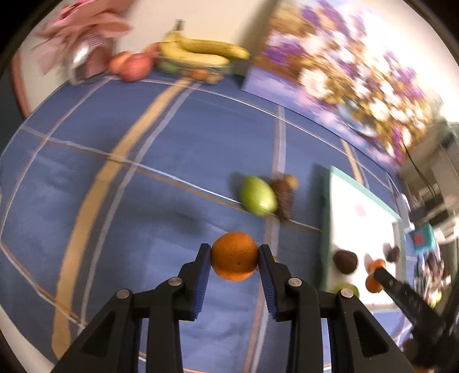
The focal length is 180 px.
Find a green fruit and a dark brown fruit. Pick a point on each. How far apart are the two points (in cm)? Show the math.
Green fruit: pixel (258, 201), depth ≈ 19.6 cm
Dark brown fruit: pixel (346, 262), depth ≈ 19.5 cm
Offset in the image plane ≈ 15.3 cm
Depth offset = 19.6 − 19.5 = 0.1 cm
Distance = √(offset in the image plane² + depth offset²) = √(15.3² + 0.1²) = 15.3 cm
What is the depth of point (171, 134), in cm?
24.0
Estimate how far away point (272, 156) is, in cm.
27.3
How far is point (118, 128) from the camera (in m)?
0.220
